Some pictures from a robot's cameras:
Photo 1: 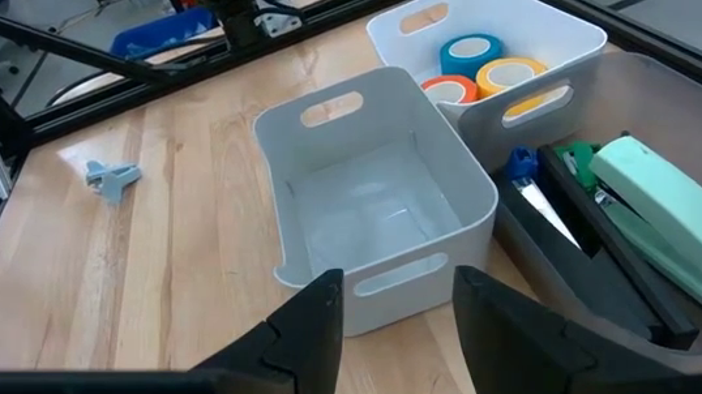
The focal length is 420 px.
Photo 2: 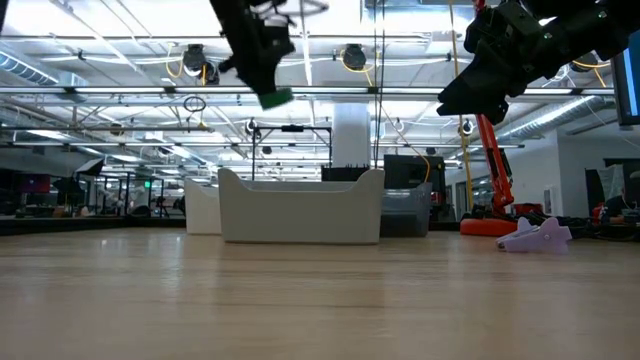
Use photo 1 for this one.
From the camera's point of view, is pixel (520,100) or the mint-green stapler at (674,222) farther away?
pixel (520,100)
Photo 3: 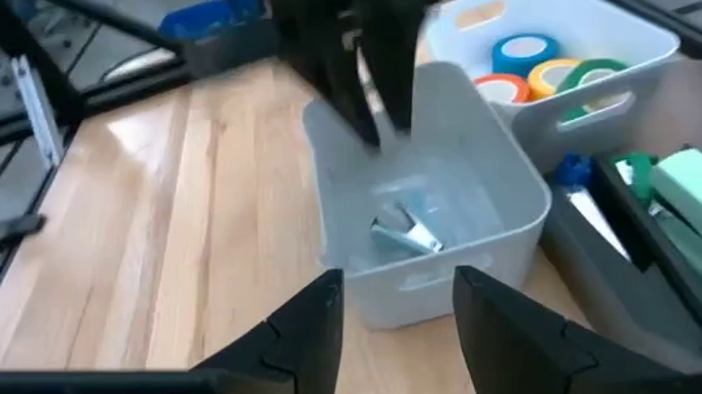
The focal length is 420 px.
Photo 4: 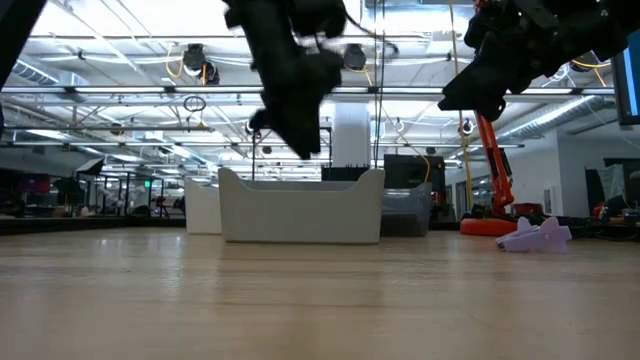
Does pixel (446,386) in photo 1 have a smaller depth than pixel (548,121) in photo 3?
Yes
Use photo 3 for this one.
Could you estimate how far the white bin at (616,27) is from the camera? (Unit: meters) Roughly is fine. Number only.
0.35
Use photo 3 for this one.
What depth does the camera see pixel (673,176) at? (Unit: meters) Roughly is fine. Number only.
0.25
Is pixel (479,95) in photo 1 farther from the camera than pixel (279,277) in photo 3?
Yes
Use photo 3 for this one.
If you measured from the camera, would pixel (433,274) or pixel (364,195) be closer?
pixel (433,274)
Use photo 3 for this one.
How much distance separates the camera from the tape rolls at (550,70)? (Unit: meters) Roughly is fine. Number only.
0.40
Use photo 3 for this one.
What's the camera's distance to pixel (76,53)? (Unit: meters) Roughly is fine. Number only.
3.56
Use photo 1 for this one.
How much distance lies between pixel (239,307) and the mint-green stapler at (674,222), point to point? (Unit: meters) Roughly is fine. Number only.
0.30
